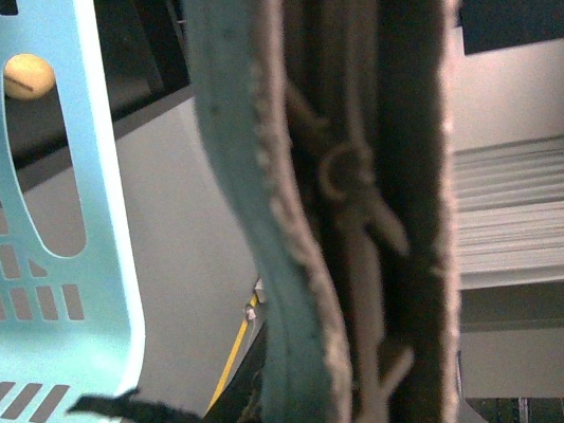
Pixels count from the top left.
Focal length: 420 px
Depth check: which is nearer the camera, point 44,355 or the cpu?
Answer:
The camera can't see the cpu from here.
Point to the slotted basket wall.
Answer:
103,214
